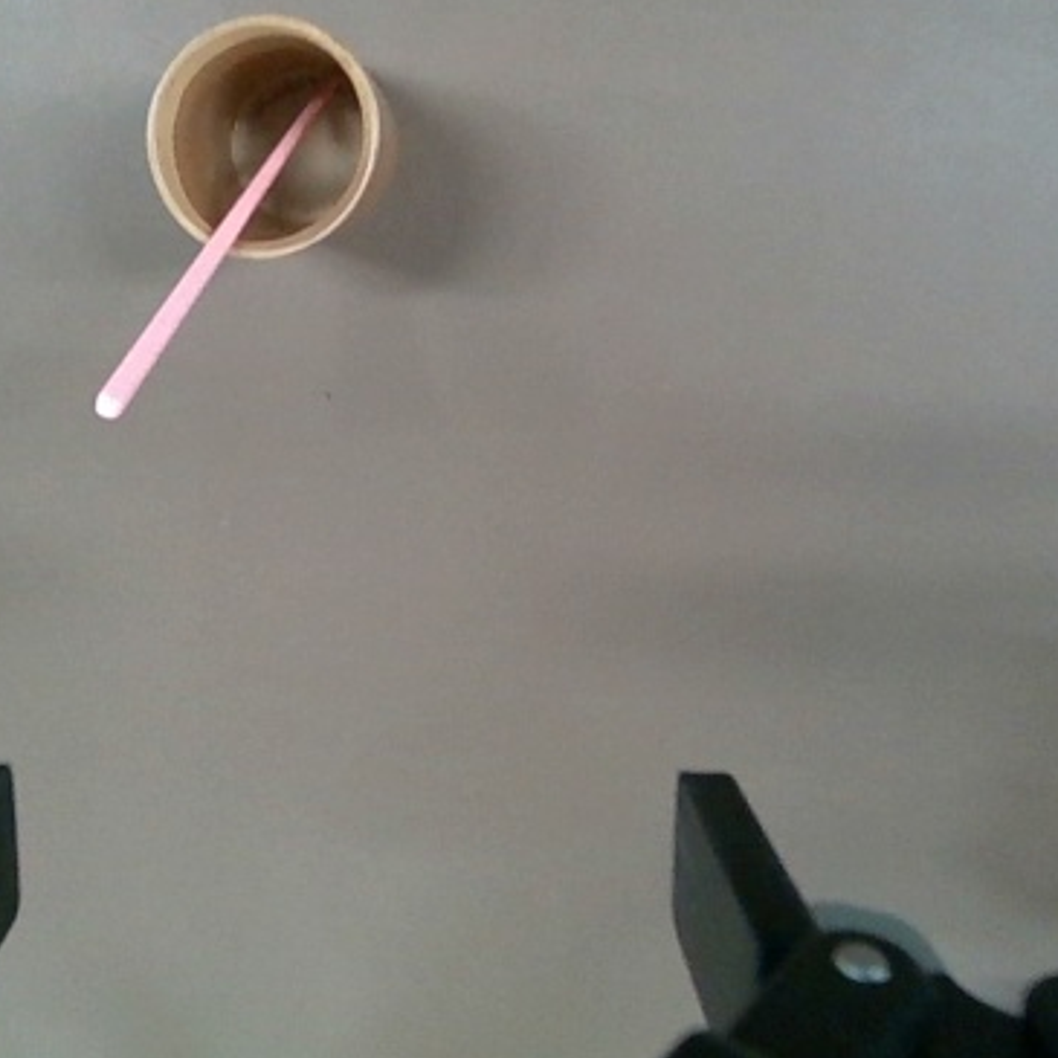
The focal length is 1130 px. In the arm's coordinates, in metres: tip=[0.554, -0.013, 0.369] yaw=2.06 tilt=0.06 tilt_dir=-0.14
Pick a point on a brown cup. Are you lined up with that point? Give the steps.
Brown cup: at (207, 97)
Spot straight below the gripper: (428, 386)
Gap right in the image ≈ -0.081 m
Gap up in the image ≈ 0.127 m
Image right, in the arm's axes = (cos(yaw), sin(yaw)) = (cos(2.06), sin(2.06)) = (-0.470, 0.883)
Image up, in the arm's axes = (-sin(yaw), cos(yaw)) = (-0.883, -0.470)
Move = gap right × image right + gap up × image up = -0.081 × (-0.470, 0.883) + 0.127 × (-0.883, -0.470) = (-0.074, -0.131) m
Goal = tip + move = (0.554, -0.013) + (-0.074, -0.131) = (0.480, -0.144) m
Distance to move = √((-0.074)² + (-0.131)²) = 0.150 m
Lined up (within 0.02 m)? 0.150 ≥ 0.02, so no
